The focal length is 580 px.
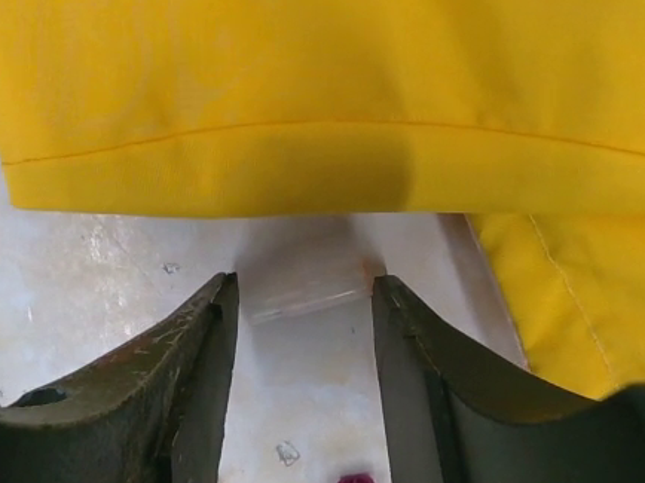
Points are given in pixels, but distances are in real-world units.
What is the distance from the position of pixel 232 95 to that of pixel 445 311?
8.1 centimetres

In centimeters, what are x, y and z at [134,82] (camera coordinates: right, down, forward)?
(-3.6, -3.0, 11.0)

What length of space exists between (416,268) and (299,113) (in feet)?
0.196

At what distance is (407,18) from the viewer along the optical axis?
97 millimetres

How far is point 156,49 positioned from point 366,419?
11.0 centimetres

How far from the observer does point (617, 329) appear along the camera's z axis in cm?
12.4

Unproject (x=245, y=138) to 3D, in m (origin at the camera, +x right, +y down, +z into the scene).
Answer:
(-0.015, -0.020, 0.112)

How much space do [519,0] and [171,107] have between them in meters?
0.065

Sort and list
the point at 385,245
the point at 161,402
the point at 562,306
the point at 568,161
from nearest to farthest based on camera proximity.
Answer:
the point at 161,402 → the point at 568,161 → the point at 562,306 → the point at 385,245

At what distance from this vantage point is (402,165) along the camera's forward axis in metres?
0.109

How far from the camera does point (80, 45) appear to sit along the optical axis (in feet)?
0.355

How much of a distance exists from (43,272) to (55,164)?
0.050 metres

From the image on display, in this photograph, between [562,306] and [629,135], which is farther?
[562,306]

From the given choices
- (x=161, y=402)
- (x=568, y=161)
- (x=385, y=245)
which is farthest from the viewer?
(x=385, y=245)

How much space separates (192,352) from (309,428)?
0.073 metres

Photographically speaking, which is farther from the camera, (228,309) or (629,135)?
(228,309)

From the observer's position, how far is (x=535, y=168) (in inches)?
4.13

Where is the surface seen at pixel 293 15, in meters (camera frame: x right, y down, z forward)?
(-0.005, -0.040, 0.101)

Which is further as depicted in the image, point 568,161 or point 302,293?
point 302,293

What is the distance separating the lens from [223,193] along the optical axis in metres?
0.118

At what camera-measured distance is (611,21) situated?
0.089m

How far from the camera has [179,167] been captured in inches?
4.55

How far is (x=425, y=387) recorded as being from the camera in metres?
0.083
